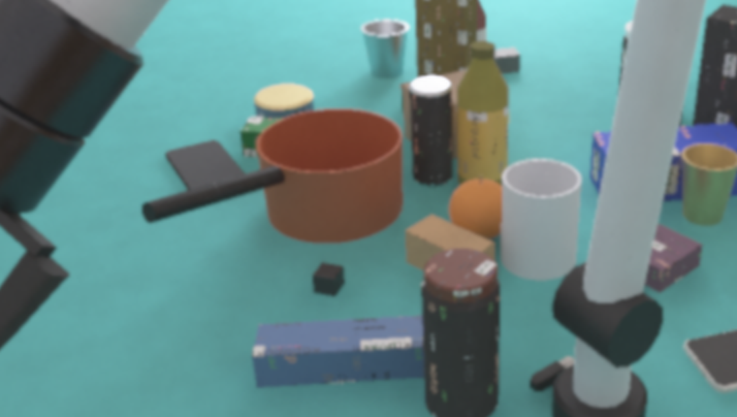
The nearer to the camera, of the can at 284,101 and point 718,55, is point 718,55.
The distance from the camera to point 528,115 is 1338 mm.
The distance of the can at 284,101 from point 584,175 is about 450 mm.
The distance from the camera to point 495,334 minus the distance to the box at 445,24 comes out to -595 mm.
